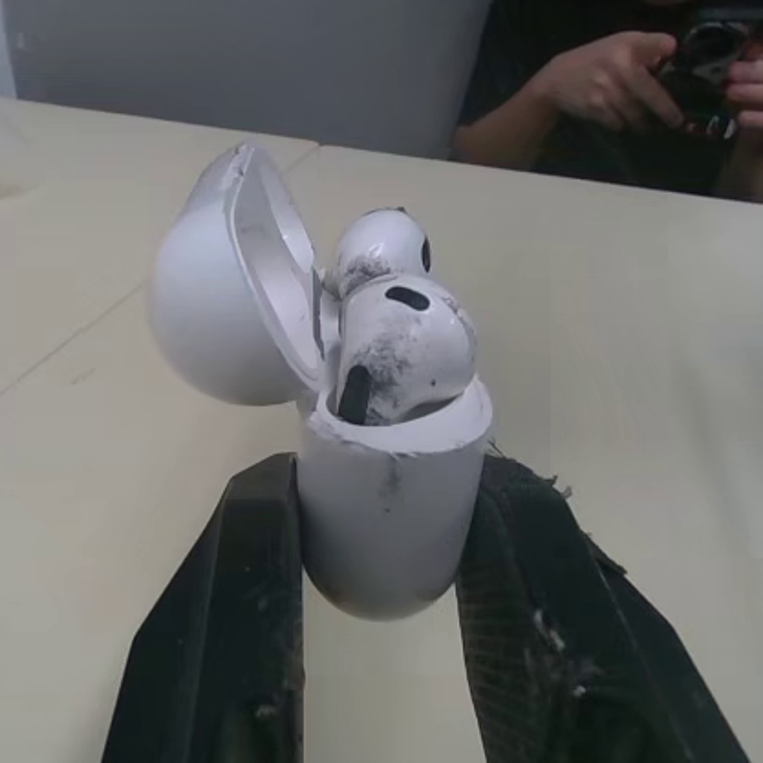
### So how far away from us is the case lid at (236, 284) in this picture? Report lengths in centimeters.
6.8 cm

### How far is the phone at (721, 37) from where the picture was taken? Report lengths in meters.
0.516 m

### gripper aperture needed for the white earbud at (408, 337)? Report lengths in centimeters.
1.3 cm

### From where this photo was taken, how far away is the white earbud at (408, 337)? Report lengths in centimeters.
6.8 cm

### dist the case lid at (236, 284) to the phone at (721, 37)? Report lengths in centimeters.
59.8 cm

